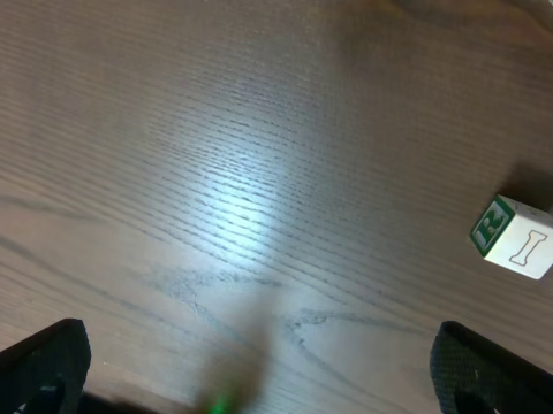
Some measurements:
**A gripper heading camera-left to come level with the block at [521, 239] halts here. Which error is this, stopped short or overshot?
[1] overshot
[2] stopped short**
1

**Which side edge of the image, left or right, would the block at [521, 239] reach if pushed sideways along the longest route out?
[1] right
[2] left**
2

